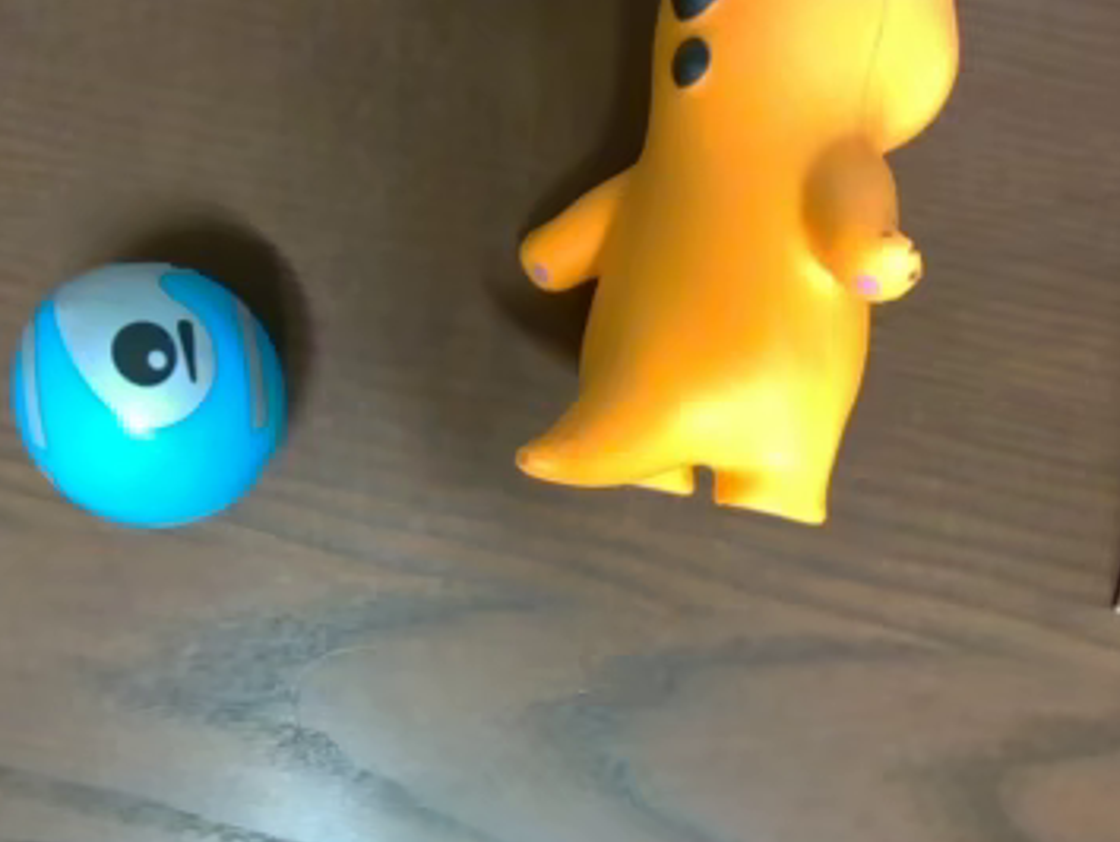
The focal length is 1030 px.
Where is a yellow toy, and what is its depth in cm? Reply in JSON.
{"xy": [741, 248], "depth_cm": 20.8}
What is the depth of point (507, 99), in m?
0.26
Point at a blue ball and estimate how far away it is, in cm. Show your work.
Location: (150, 397)
Edge pixels: (14, 395), (283, 395)
Size in pixels = 283 − 14 = 269 px
True size ≈ 5.6 cm
Depth = focal length × true size ÷ size in pixels = 1030 × 5.6 ÷ 269 = 21.4 cm
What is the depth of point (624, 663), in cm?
27.6
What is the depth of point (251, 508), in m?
0.27
